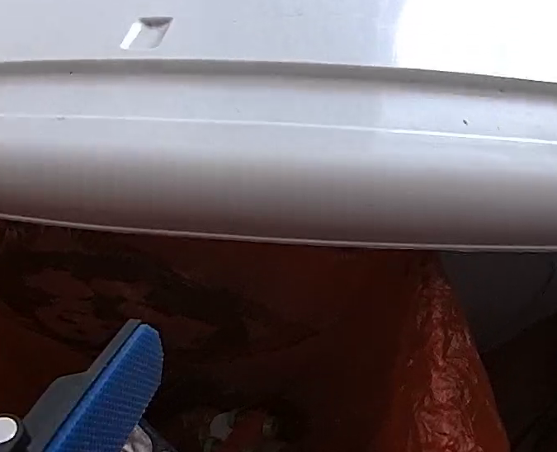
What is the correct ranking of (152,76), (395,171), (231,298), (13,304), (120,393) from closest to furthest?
(120,393) → (395,171) → (152,76) → (231,298) → (13,304)

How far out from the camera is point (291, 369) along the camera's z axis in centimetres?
32.0

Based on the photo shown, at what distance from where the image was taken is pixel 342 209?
168mm

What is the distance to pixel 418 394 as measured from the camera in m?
0.182

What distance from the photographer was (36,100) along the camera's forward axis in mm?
201

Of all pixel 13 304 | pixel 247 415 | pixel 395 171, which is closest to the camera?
pixel 395 171

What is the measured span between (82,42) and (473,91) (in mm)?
181

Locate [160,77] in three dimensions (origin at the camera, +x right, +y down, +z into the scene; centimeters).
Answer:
(-5.1, -6.1, 20.5)

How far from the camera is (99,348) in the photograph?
0.329 meters

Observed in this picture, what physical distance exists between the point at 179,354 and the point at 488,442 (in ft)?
0.677

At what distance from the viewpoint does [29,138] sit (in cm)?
18.0

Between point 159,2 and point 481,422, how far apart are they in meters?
0.240

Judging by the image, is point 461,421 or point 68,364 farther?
point 68,364

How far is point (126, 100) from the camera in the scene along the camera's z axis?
0.649 feet

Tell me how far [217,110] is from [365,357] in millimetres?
145

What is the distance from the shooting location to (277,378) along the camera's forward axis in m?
0.338

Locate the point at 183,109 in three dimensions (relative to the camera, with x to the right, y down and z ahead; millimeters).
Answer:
(-38, -45, 194)

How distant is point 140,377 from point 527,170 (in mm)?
140

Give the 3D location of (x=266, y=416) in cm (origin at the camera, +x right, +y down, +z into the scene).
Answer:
(-1.4, 15.7, 39.9)

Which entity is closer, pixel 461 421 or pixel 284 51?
pixel 461 421

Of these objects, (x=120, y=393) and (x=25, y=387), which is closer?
(x=120, y=393)

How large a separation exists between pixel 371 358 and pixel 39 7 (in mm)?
259

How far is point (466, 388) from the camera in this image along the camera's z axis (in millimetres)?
177
